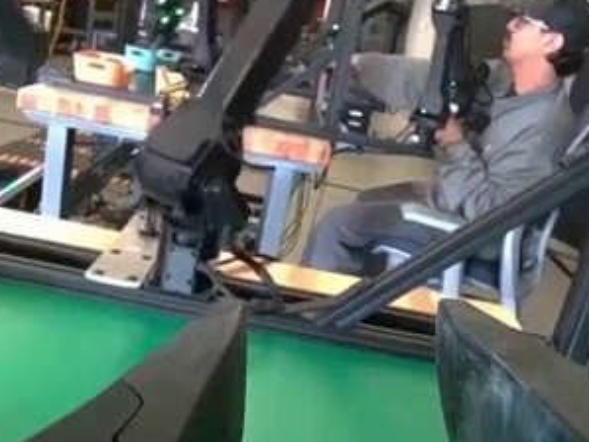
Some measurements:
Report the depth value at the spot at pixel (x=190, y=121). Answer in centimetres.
53.2cm
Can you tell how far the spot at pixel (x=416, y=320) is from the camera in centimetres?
60.8cm
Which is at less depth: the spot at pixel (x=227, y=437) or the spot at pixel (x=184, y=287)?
The spot at pixel (x=227, y=437)
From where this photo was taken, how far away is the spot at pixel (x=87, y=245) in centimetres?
63.5cm
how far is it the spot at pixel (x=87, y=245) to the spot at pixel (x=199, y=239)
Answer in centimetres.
14.9cm
